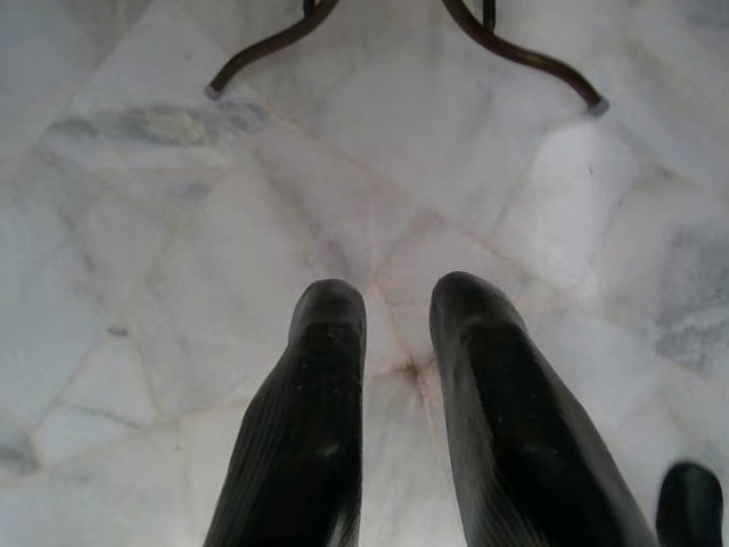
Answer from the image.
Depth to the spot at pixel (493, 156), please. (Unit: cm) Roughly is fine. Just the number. 73
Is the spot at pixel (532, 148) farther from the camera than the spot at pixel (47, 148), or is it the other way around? spot at pixel (47, 148)
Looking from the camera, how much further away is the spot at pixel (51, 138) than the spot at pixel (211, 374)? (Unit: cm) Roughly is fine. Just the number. 14
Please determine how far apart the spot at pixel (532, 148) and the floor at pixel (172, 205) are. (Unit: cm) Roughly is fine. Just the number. 58
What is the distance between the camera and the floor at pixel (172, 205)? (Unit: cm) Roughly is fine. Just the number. 76
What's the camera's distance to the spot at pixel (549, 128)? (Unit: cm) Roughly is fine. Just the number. 73
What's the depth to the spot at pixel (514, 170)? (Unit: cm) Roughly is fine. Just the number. 72
